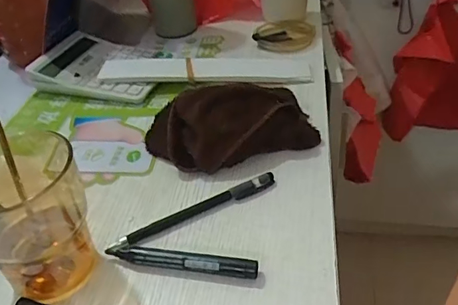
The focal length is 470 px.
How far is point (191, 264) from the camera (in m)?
0.348
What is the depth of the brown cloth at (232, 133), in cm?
47.5
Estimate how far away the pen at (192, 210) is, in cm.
40.5
